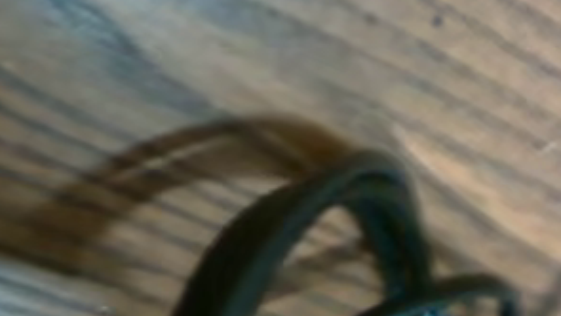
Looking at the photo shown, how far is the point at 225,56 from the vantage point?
101mm

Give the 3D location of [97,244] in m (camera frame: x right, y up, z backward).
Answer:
(-0.031, -0.015, -0.103)

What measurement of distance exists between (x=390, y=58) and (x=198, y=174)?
41 millimetres

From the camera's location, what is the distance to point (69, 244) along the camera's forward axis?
100 mm

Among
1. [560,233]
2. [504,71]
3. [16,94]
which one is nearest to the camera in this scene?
[16,94]

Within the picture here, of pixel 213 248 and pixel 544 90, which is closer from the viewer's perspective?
pixel 213 248

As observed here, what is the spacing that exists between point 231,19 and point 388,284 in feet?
0.229

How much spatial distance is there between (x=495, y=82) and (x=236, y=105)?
5.7cm

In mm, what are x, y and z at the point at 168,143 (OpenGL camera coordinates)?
(-19, 2, -103)

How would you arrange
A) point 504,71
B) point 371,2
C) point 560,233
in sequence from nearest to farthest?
1. point 371,2
2. point 504,71
3. point 560,233

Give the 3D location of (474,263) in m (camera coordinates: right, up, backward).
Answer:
(0.044, -0.024, -0.154)

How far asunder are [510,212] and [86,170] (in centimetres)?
10.0

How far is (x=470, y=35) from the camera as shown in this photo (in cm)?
12.6

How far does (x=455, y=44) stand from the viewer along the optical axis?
12.5cm

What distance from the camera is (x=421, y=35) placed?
0.120 metres

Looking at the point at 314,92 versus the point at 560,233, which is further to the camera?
the point at 560,233

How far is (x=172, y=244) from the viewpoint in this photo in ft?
0.363

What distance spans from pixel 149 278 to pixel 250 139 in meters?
0.031

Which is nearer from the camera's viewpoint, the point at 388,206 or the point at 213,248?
the point at 213,248

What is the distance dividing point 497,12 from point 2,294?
10.5 cm

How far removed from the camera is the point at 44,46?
8.6cm

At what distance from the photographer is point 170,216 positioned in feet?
0.355

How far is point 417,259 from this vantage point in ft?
0.440
